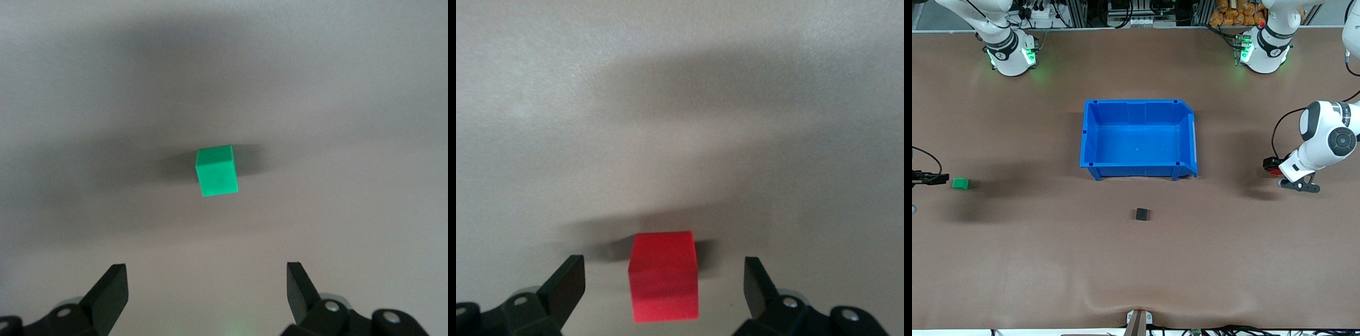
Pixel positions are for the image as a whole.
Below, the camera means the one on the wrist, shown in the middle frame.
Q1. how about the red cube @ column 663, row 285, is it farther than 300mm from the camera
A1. No.

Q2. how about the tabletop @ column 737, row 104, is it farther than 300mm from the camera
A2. No.

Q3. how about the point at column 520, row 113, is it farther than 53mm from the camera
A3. Yes.

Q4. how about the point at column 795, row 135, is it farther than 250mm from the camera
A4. No.

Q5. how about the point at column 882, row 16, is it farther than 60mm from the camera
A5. Yes.

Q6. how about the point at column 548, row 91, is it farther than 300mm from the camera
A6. No.

